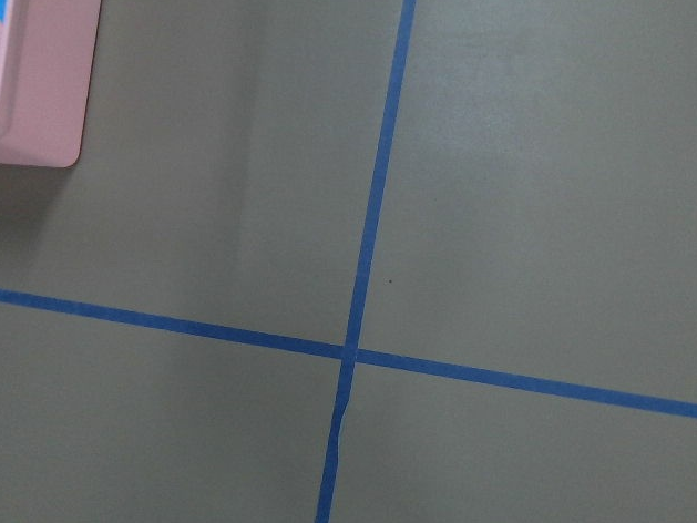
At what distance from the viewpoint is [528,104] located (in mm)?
382

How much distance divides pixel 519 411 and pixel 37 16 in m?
0.42

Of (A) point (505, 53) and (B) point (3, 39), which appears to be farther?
(A) point (505, 53)

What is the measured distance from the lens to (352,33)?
39.4cm

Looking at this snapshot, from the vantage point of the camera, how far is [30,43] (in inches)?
12.65

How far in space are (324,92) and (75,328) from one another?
10.16 inches

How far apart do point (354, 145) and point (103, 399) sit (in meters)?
0.26

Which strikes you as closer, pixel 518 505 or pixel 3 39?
pixel 3 39

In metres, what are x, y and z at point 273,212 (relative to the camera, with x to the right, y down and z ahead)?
(-0.057, -0.037, 0.384)

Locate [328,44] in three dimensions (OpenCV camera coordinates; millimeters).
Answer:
(-15, -167, 394)

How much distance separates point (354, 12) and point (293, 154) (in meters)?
0.12

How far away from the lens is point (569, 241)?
1.219ft

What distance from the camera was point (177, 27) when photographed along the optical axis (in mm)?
401

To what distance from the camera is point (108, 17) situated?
1.327 feet

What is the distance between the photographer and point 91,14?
389 millimetres

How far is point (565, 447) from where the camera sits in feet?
1.18

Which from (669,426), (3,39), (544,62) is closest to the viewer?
(3,39)

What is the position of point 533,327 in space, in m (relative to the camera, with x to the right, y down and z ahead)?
(0.133, 0.047, 0.367)

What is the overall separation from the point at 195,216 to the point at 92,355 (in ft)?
0.42

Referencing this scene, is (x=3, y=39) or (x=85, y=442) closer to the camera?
(x=3, y=39)

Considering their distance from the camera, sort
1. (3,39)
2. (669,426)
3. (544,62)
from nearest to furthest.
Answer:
(3,39), (669,426), (544,62)

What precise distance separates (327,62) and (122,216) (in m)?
0.20

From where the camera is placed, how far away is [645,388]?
36.0 centimetres
